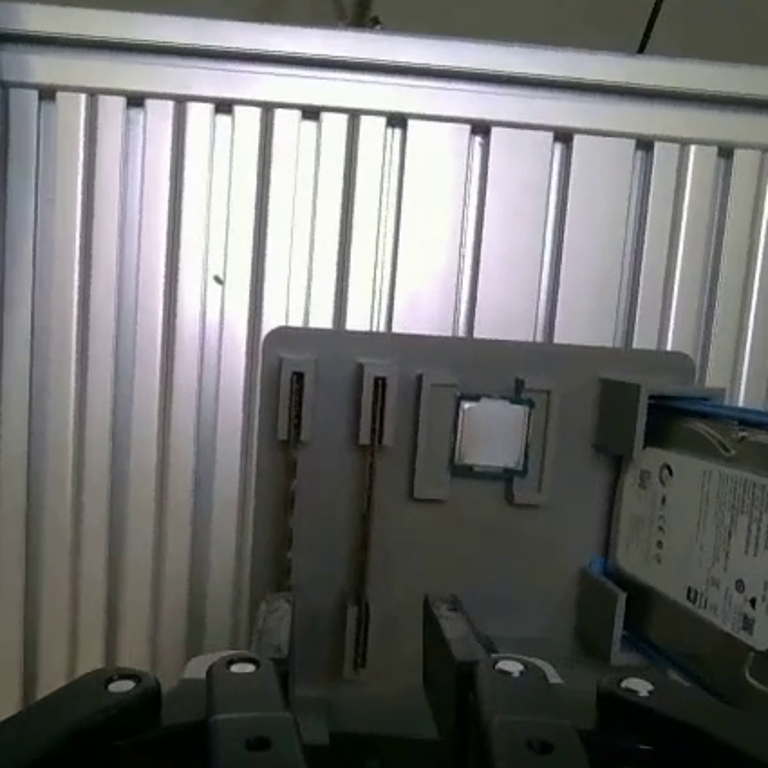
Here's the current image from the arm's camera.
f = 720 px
### If someone pokes the left side of the ram from the camera's perspective, does it slide farther or closer with respect to the processor chip at [494, 434]?
Closer.

### Quick one: tapping the ram to move it farther from the processor chip at [494, 434]. left or right side, as seen in the image?
Right.

